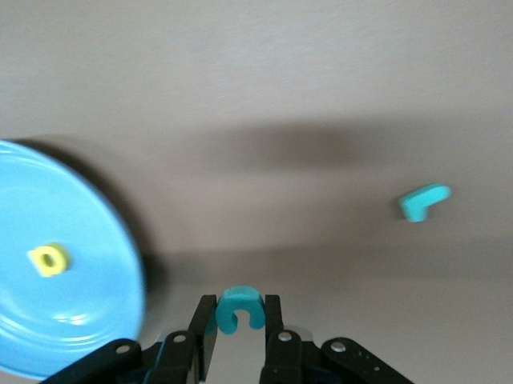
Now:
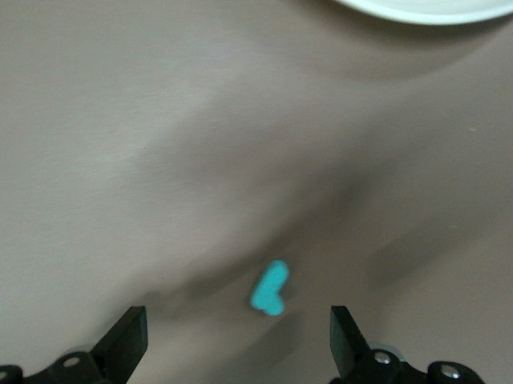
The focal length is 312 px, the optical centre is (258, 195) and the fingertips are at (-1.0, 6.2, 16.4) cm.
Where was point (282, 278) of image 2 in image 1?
[441, 197]
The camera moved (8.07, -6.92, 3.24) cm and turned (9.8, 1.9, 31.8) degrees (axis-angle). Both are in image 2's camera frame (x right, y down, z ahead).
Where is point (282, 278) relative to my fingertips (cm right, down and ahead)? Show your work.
Same point in image 1: (441, 197)
Lens distortion: small
Without the rotation = (441, 197) rotated by (-9.8, -1.9, -31.8) degrees = (415, 156)
Parallax in x = 415 - 282 = 133 px
Pixels from centre = 415 - 258 = 157 px
Depth = (focal length × move right - pixels from centre × move ahead) / parallax = (312 × 8.07 - 157 × 3.24) / 133 = (2517.84 - 508.68) / 133 = 2009.16 / 133 = 15.1 cm
Right of the camera = (x - centre x) × depth / focal length = (282 - 258) × 15.1 / 312 = 1.2 cm
Down from the camera = (y - centre y) × depth / focal length = (278 - 195) × 15.1 / 312 = 4.0 cm
From the fingertips = (right, down, depth) - fingertips = (1.2, 4.0, 15.1) - (-1.0, 6.2, 16.4) = (2.2, -2.2, -1.3) cm
Is that point where the fingertips would close? no
